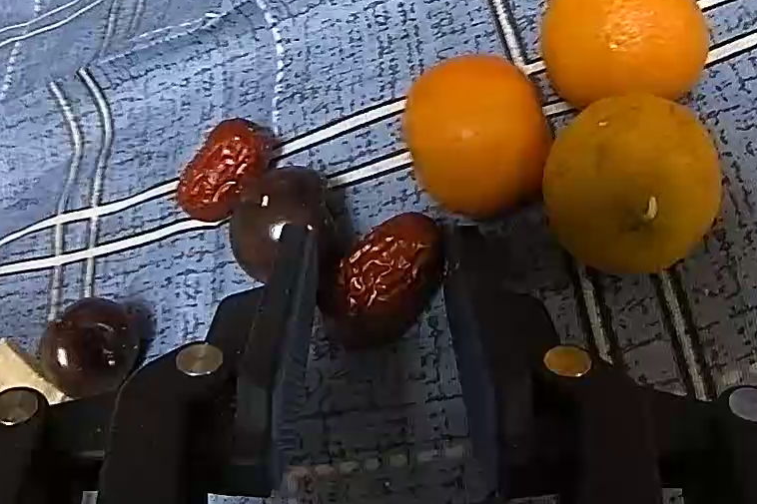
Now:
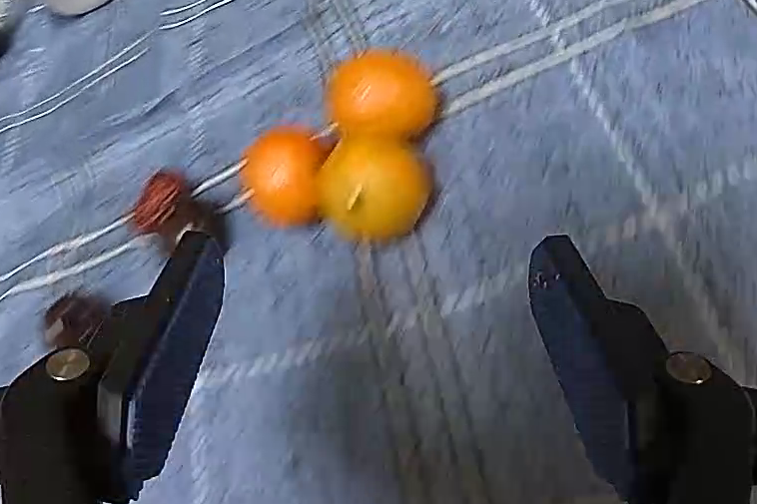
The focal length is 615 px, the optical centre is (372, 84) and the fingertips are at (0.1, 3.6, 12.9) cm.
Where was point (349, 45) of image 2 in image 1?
out of view
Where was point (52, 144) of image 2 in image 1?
[63, 67]
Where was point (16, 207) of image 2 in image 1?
[9, 151]
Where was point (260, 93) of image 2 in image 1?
[380, 12]
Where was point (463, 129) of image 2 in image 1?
[728, 94]
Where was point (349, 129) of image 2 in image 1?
[573, 73]
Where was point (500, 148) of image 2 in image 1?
out of view
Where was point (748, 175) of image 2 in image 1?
out of view
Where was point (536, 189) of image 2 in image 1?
out of view
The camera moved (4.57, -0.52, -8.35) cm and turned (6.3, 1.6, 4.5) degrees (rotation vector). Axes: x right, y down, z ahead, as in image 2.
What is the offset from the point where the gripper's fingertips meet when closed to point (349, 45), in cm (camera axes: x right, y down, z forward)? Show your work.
Match in image 1: out of view, so can't triangulate
Depth ~ 25.8 cm
Right of the camera = (x - centre x) * depth / focal length = (349 - 372) * 25.8 / 615 = -1.0 cm
Down from the camera = (y - centre y) * depth / focal length = (45 - 84) * 25.8 / 615 = -1.6 cm
From the fingertips = (right, down, depth) - fingertips = (-1.0, -1.6, 25.8) - (0.1, 3.6, 12.9) = (-1.1, -5.2, 12.9) cm
Would closing now pinch that exact spot? no
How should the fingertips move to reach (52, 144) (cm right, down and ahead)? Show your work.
Match in image 1: (63, 67)
Lens distortion: too large to triangulate
Depth ~ 31.9 cm
Right of the camera ~ -18.5 cm
Down from the camera ~ 3.5 cm
From the fingertips = (right, down, depth) - fingertips = (-18.5, 3.5, 31.9) - (0.1, 3.6, 12.9) = (-18.6, -0.1, 19.0) cm
Would closing now pinch that exact spot? no
